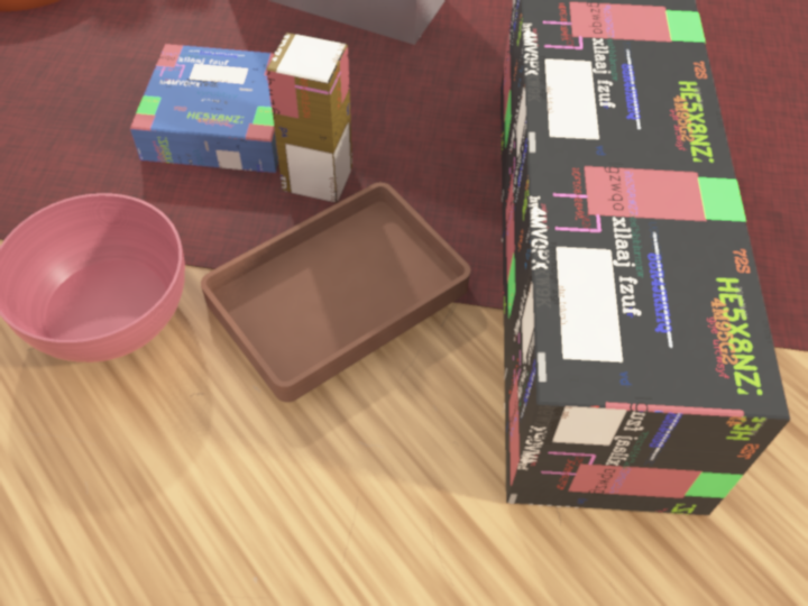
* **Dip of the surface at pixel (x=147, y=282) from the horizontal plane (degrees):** 0
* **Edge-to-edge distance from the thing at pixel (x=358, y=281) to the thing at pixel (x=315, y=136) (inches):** 0.4
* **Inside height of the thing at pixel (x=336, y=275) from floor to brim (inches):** 0.5
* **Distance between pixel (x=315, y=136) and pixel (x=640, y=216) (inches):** 6.3
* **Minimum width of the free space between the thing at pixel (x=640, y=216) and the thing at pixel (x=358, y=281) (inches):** 0.7
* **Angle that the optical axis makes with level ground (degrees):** 55
